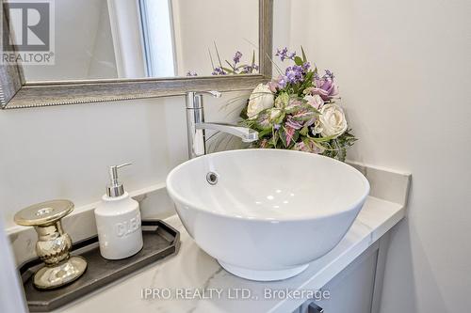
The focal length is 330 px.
Measured across, the soap dispenser at (x=118, y=221) comes to 7.9 centimeters.
The physical length of the soap dispenser at (x=118, y=221) comes to roughly 16.9 centimeters.
The flower arrangement at (x=299, y=111) measures 26.6 centimeters across.
In real life, the dispenser pump at (x=115, y=182) is about 6.0 centimeters long.
